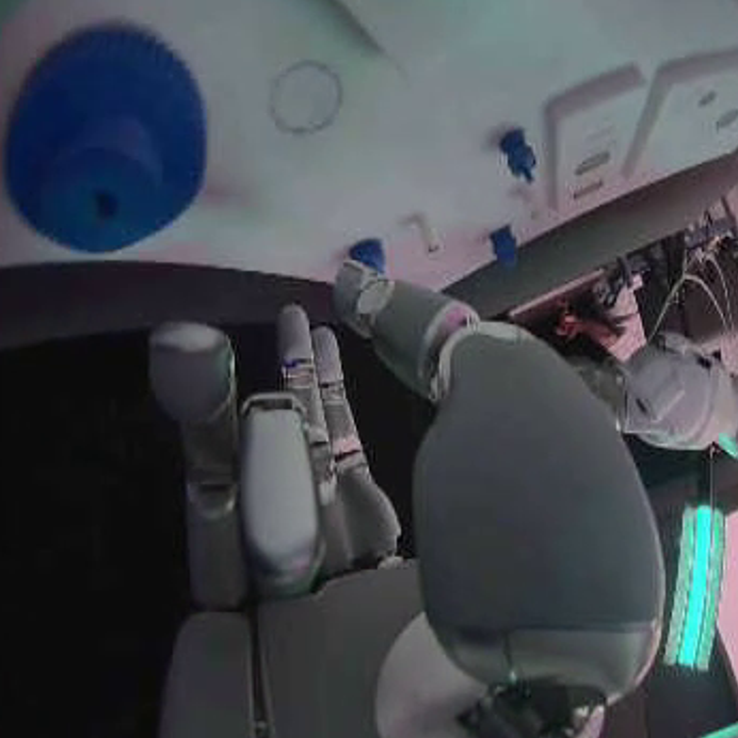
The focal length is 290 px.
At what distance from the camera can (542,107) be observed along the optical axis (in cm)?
10.0

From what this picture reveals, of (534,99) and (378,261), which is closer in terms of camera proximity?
(534,99)

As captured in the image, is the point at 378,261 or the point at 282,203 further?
the point at 378,261

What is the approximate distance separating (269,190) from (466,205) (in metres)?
0.125

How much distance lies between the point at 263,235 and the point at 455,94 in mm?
104

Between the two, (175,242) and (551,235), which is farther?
(551,235)

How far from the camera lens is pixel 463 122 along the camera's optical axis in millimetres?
106

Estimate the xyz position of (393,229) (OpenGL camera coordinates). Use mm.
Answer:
(15, 72, -179)

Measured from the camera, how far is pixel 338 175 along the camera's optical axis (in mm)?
120

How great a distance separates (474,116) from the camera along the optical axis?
0.339 ft

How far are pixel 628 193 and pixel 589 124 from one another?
0.167m

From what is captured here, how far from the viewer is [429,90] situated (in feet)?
0.289

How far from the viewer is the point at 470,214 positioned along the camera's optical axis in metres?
0.187

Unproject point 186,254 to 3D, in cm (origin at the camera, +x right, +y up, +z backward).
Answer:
(-9.0, 4.6, -12.4)

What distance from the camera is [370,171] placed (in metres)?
0.124

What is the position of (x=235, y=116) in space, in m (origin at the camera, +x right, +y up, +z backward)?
(-0.044, 0.065, -0.076)

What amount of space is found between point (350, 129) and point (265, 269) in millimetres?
95

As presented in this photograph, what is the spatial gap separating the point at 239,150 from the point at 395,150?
65 millimetres

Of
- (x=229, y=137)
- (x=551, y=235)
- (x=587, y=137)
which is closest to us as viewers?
(x=229, y=137)

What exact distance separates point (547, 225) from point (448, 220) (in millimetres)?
129

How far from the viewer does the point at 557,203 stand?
19.3 centimetres

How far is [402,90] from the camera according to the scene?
8.6 cm

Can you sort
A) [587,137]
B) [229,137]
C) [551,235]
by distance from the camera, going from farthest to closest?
[551,235]
[587,137]
[229,137]
